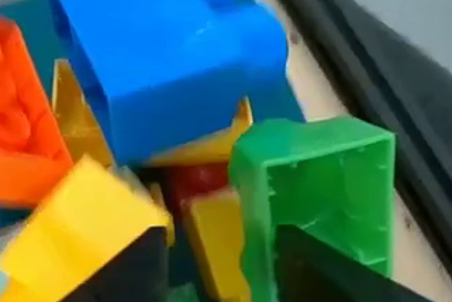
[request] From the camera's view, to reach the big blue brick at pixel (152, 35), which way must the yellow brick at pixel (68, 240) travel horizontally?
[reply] right
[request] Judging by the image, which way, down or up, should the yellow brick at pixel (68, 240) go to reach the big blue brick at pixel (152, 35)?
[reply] up
